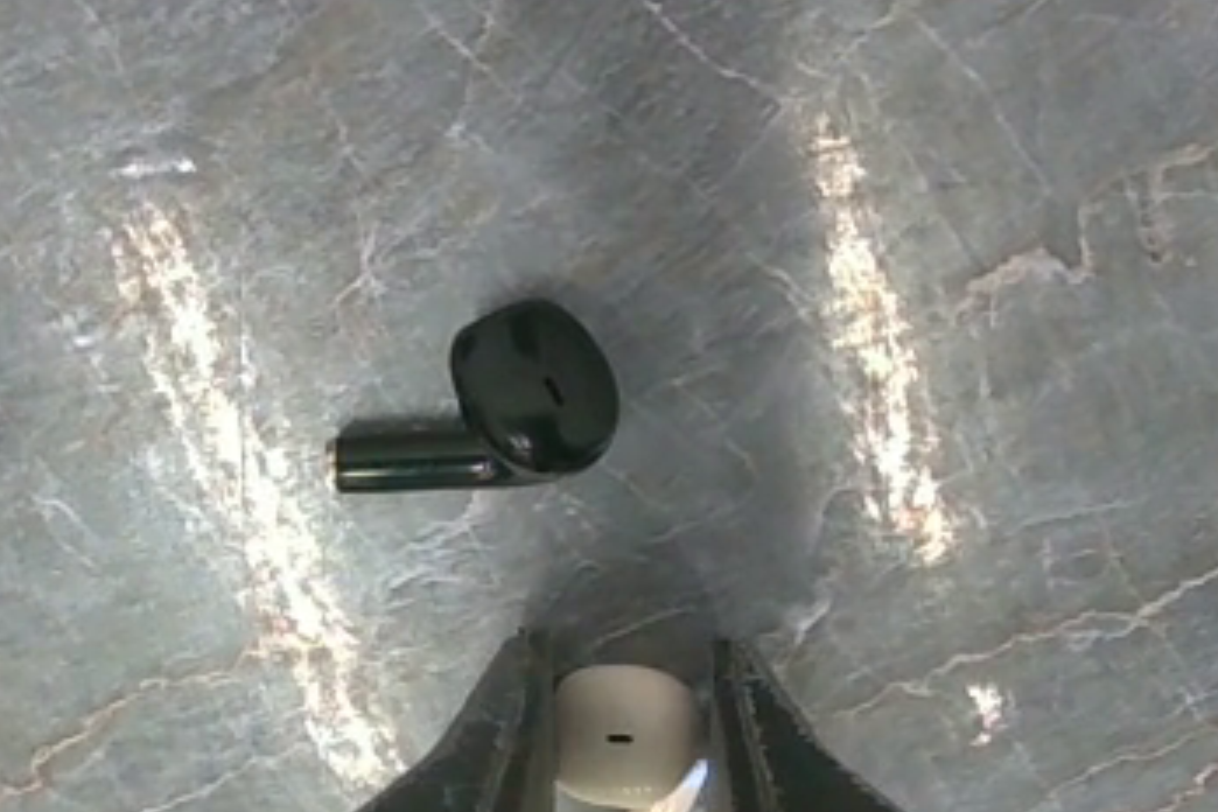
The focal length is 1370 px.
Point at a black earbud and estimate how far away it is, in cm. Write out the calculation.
Pixel: (540, 407)
Opposite edges: (466, 325), (481, 489)
Span in pixels = sqrt((481 - 466)^2 + (489 - 325)^2) = 165 px
Physical span ≈ 1.7 cm
Depth = focal length * physical span / span in pixels = 1370 * 1.7 / 165 = 14.1 cm
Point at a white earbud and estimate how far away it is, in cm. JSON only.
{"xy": [628, 722], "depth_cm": 14.8}
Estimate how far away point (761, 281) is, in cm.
13.9
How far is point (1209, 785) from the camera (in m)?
0.159
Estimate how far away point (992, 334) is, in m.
0.141
